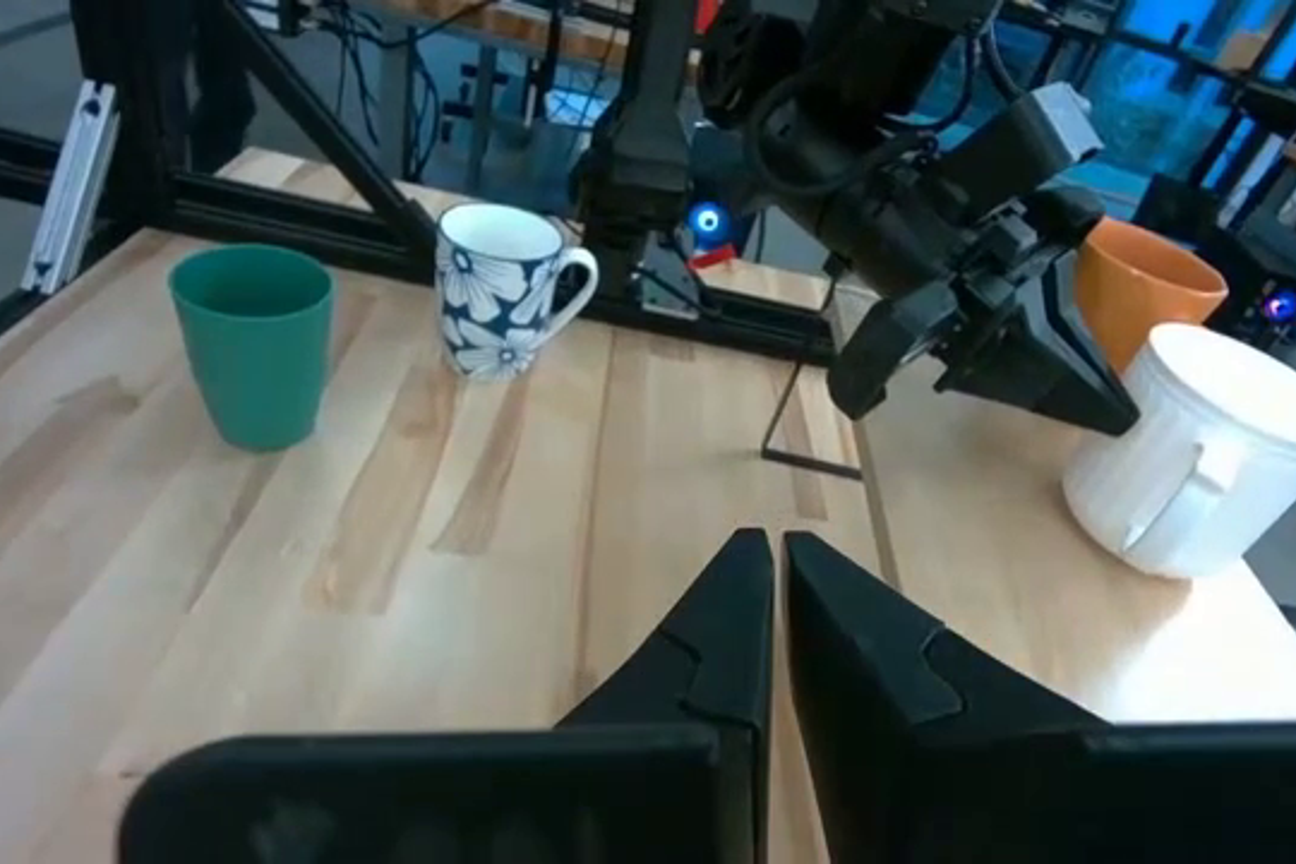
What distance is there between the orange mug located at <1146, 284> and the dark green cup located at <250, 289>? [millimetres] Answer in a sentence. The orange mug located at <1146, 284> and the dark green cup located at <250, 289> sit about 488 millimetres from each other.
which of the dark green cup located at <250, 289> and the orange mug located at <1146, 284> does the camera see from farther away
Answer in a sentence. Of the dark green cup located at <250, 289> and the orange mug located at <1146, 284>, the one sitting further away is the dark green cup.
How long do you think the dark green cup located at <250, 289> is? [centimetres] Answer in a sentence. The true length of the dark green cup located at <250, 289>, not its pixel size, is 11.8 centimetres.
